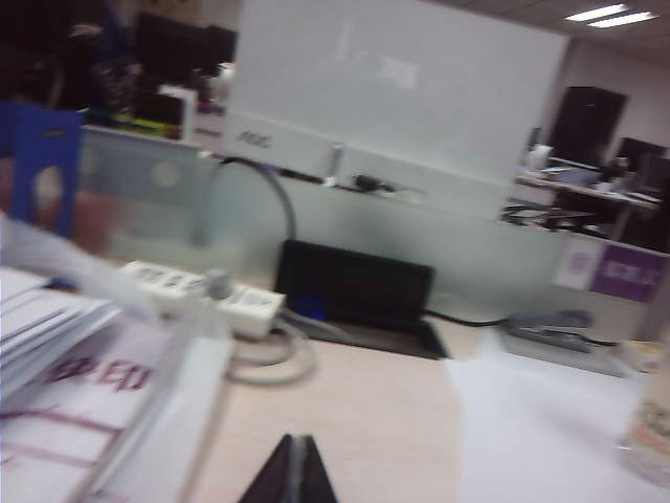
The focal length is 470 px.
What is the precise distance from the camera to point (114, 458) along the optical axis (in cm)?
32.3

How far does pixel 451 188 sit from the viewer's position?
840mm

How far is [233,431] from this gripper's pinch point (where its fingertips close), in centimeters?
35.0

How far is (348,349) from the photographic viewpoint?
59.0 centimetres

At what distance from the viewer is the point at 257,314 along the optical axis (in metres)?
0.535

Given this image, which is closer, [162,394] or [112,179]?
[162,394]

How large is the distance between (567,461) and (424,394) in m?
0.153

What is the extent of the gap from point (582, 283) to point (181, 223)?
2.045 ft

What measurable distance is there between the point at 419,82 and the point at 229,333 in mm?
539

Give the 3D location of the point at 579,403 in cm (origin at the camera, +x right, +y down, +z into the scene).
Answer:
(29.2, 18.7, 59.2)

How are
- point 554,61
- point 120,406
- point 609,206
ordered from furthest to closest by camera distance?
point 609,206
point 554,61
point 120,406

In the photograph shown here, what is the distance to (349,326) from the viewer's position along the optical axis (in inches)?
25.93

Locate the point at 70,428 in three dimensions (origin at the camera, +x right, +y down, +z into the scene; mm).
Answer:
(-192, 123, 335)

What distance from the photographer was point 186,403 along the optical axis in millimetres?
392

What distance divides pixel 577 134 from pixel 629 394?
238.46 inches

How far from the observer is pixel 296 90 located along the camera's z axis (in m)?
0.842

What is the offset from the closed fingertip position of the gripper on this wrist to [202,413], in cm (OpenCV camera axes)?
(-10.7, 9.4, 29.6)

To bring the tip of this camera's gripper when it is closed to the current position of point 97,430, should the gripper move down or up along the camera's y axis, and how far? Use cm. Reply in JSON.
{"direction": "down", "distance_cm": 8.7}

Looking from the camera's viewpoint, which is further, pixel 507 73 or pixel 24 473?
pixel 507 73

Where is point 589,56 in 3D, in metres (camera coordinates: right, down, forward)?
(3.004, -2.402, 5.834)

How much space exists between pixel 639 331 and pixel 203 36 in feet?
15.139

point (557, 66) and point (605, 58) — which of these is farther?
point (605, 58)

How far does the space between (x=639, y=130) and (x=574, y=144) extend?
3.109 feet

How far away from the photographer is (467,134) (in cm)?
81.8

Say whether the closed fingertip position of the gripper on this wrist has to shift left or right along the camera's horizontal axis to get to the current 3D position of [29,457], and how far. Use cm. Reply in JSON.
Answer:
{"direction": "left", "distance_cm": 19.2}

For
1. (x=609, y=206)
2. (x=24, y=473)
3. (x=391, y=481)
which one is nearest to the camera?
(x=24, y=473)

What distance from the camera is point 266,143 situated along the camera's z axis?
0.878 meters
